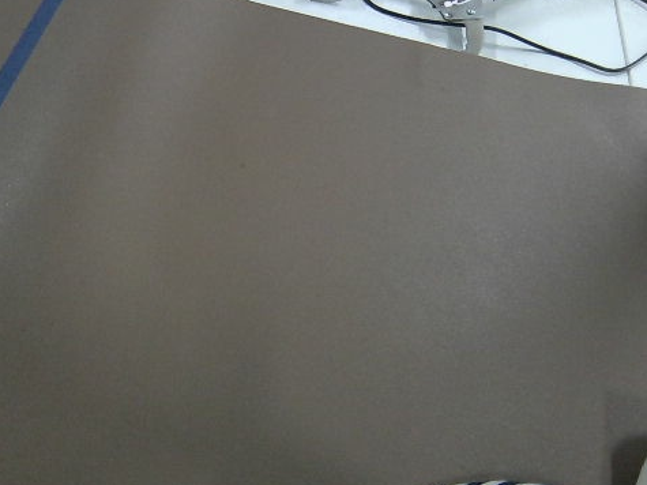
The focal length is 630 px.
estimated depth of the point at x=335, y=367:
25.3cm
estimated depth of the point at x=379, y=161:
31.3cm
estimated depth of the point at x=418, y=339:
26.7cm
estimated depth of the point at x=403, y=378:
25.6cm
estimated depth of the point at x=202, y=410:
23.3cm
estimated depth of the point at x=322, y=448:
23.5cm
